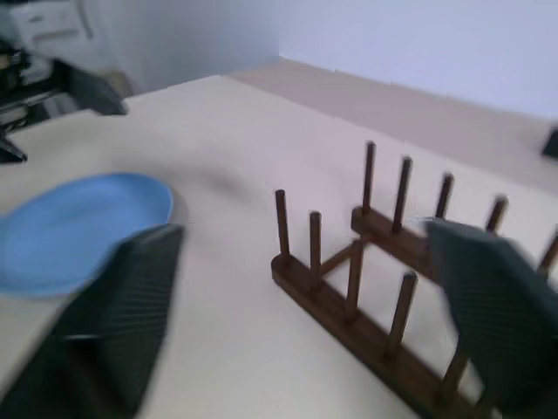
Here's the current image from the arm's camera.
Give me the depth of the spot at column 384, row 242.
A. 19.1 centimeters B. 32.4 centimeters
B
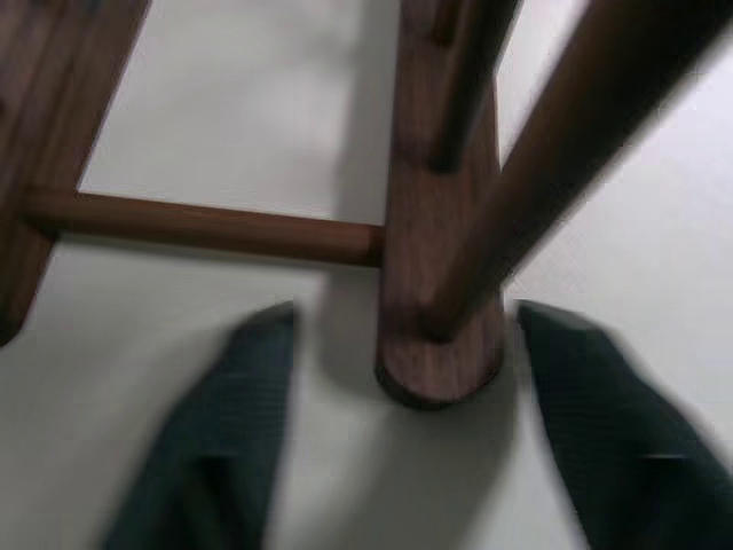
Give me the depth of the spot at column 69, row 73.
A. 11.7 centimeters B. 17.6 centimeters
A
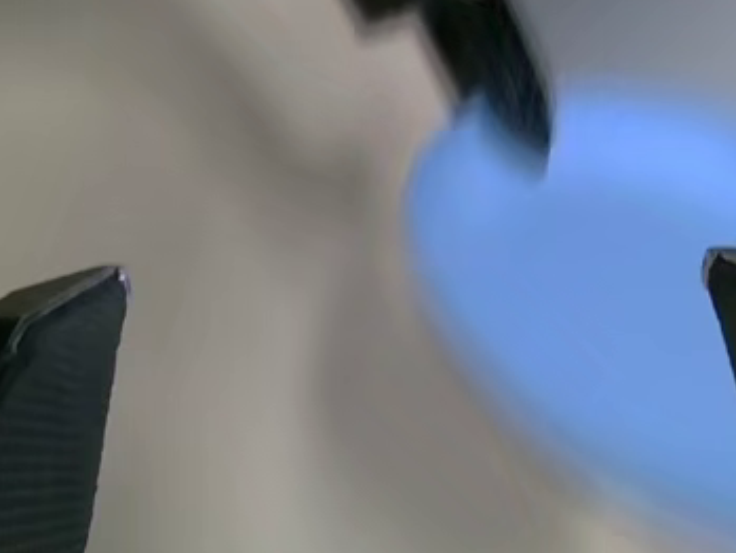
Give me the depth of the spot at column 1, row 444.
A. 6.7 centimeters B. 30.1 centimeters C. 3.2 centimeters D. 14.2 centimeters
A
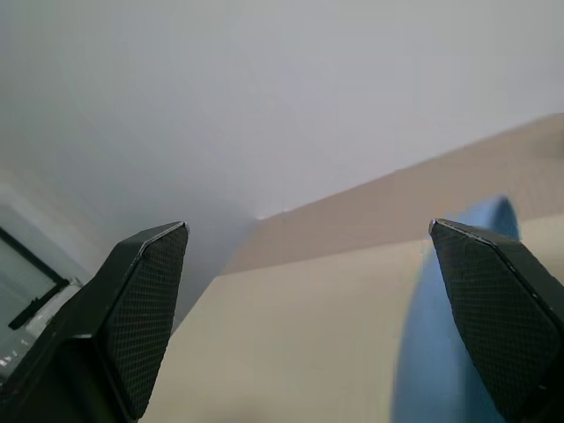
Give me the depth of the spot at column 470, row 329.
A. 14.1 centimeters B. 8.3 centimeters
B
